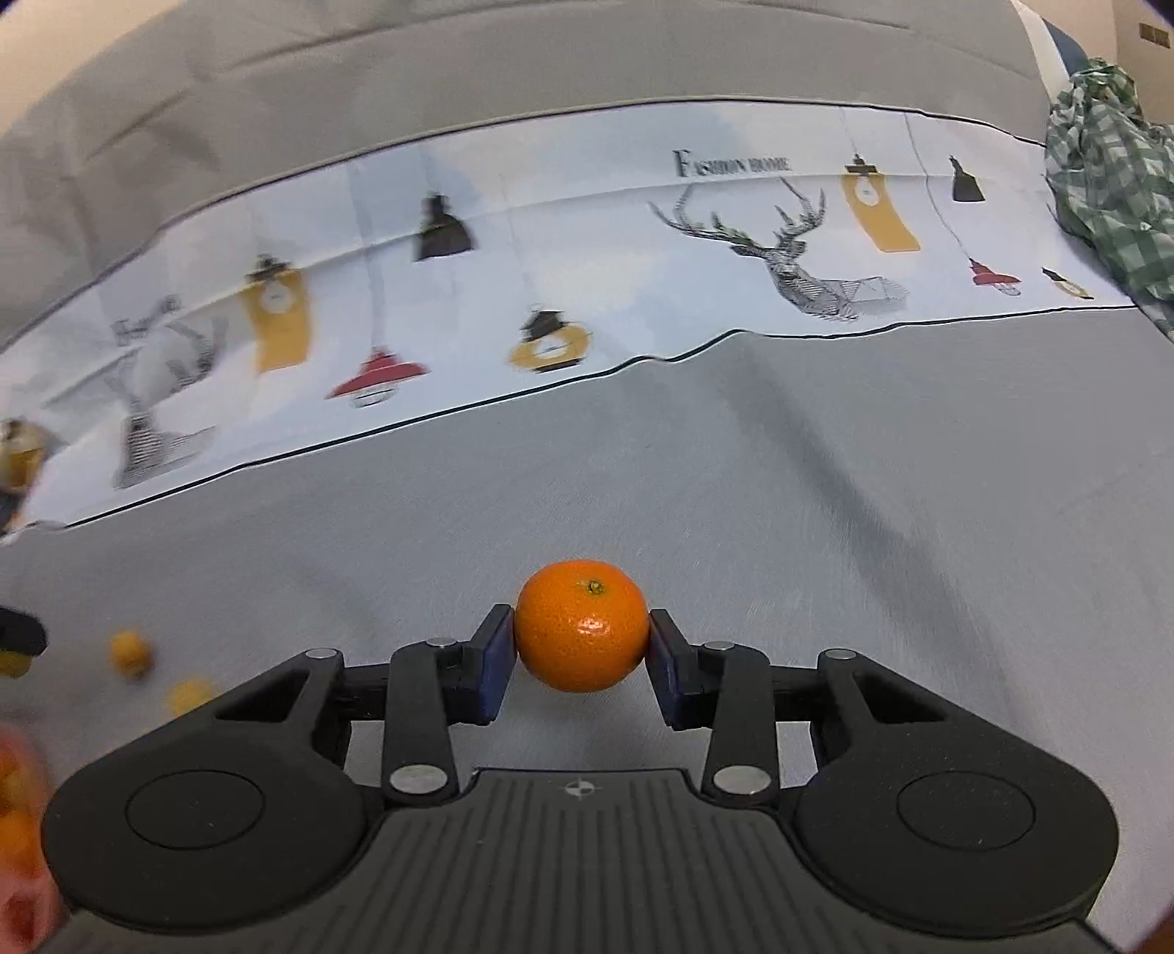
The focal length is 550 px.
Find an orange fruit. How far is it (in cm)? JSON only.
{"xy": [580, 617], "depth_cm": 12.5}
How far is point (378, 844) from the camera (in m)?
0.045
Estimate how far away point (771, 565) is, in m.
0.231
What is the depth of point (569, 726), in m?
0.192
